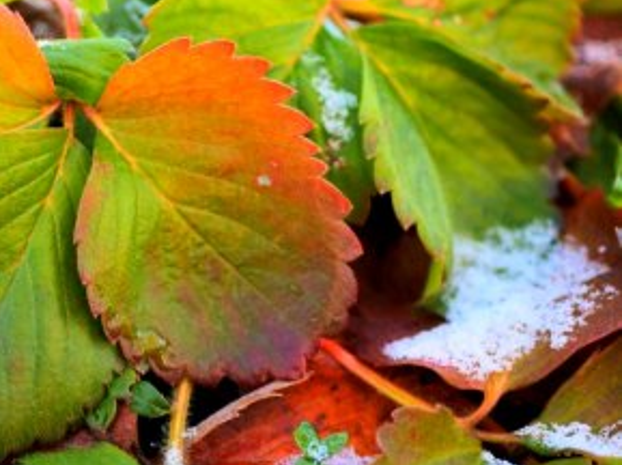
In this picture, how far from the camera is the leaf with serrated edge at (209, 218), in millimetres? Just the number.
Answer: 287
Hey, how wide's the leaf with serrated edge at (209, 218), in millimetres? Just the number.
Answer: 41
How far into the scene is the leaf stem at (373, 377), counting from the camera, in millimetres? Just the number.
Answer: 308
